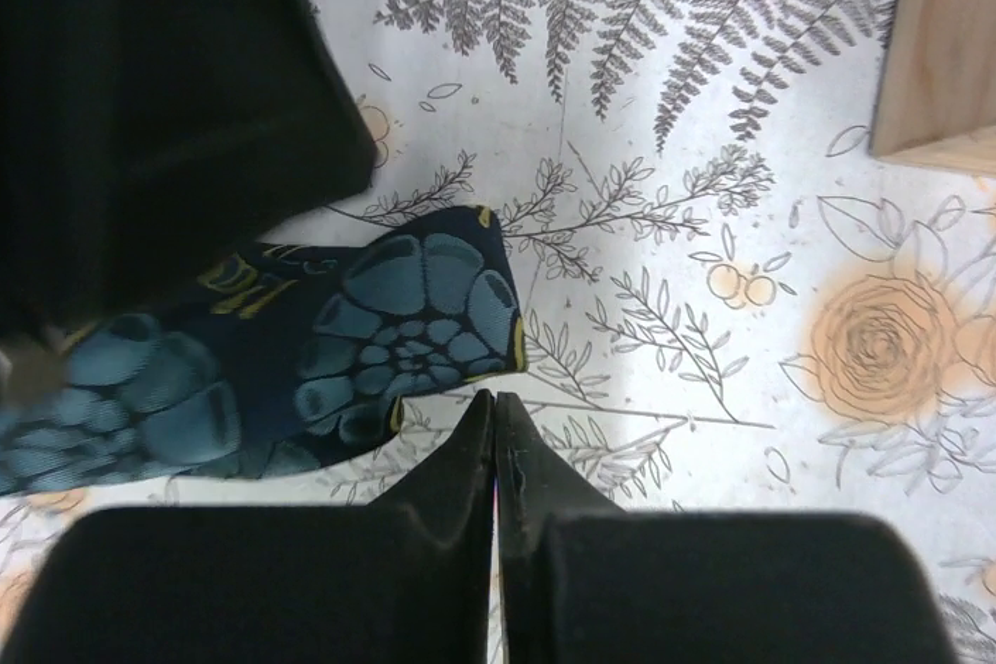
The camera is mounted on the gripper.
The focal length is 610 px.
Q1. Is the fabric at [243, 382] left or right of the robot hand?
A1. left

